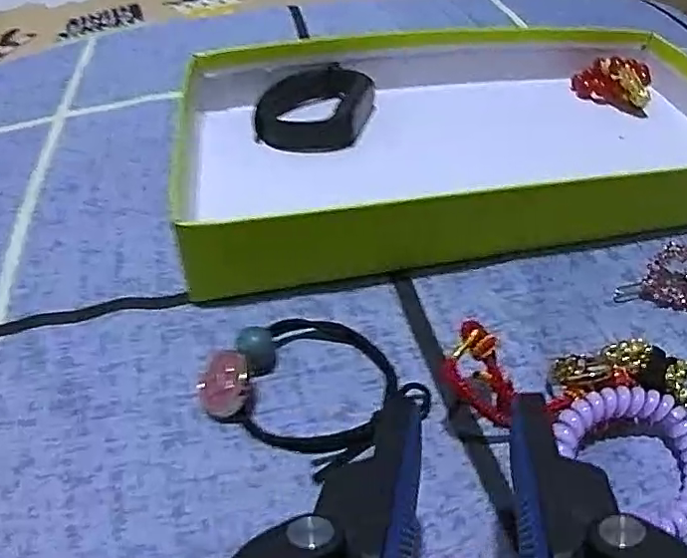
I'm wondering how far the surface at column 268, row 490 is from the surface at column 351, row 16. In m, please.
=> 0.35
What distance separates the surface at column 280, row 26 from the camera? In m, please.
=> 0.40
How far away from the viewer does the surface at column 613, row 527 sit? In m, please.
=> 0.07
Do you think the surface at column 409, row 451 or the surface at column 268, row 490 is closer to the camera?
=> surface at column 409, row 451
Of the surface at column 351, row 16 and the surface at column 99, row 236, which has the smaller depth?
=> surface at column 99, row 236
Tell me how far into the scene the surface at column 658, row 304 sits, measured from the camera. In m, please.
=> 0.21
